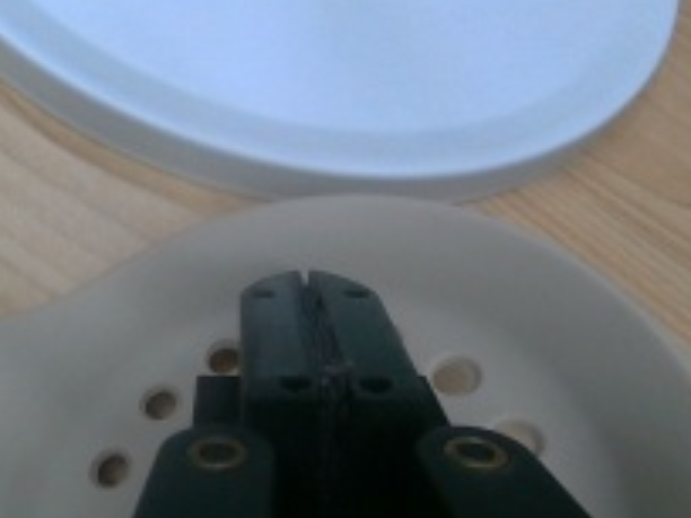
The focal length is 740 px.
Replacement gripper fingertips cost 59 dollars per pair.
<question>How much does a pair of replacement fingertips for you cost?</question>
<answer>59 dollars</answer>
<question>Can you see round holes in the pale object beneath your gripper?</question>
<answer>Yes, the pale object below my gripper has several round holes in it.</answer>
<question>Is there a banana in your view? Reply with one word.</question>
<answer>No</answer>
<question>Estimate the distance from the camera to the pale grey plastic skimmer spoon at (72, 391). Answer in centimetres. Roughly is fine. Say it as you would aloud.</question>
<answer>eleven centimetres</answer>
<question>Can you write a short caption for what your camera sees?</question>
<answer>A dark gripper hovers over a pale, perforated item beside a smooth, round, bluish-white object on a wood-grain surface.</answer>
